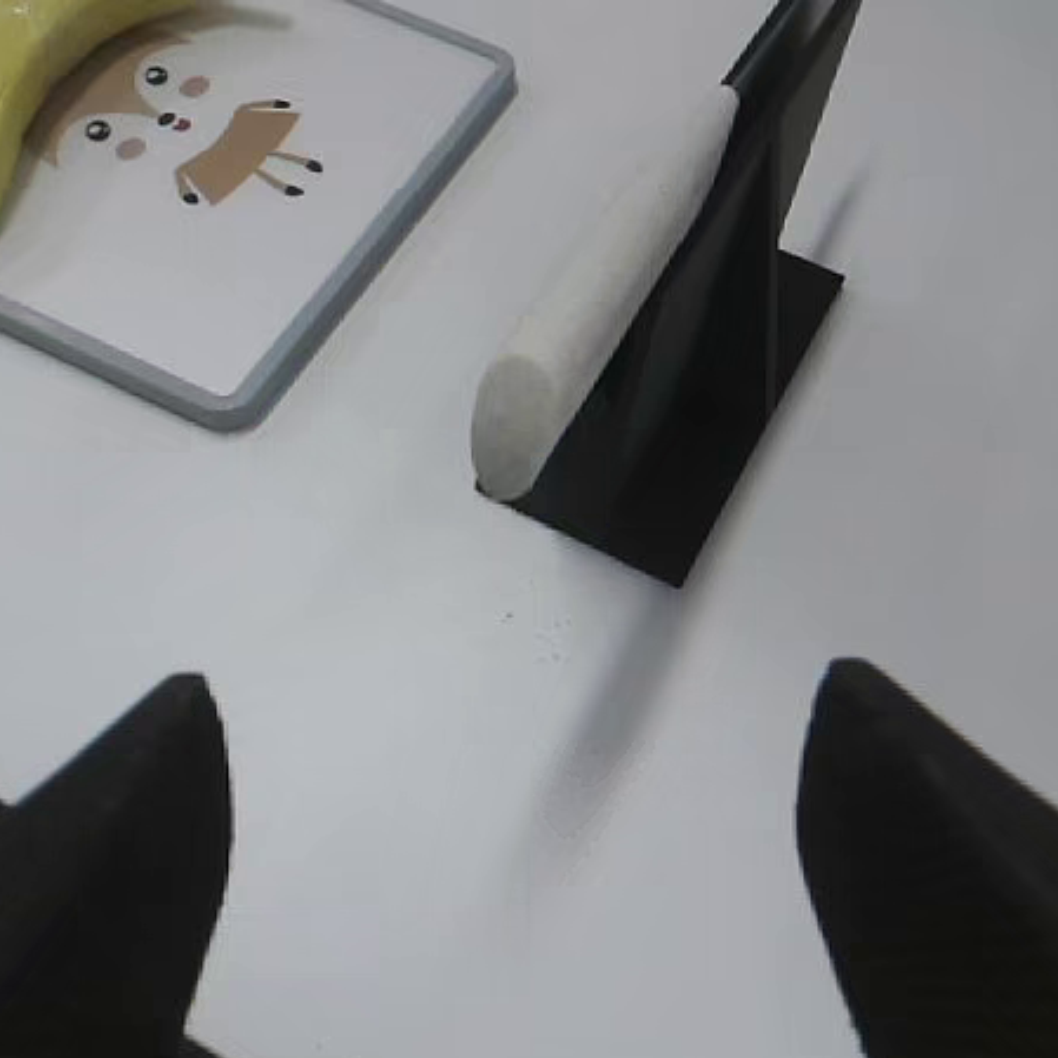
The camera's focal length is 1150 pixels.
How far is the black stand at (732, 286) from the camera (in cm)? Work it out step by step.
Real size ≈ 16.6 cm
Endpoints: (599, 547), (826, 104)
Size in pixels = √((826 − 599)² + (547 − 104)²) = 498 px
Depth = focal length × real size / size in pixels = 1150 × 16.6 / 498 = 38.3 cm
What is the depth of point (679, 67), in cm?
50.8
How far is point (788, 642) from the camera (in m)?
0.375
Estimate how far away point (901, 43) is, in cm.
52.6
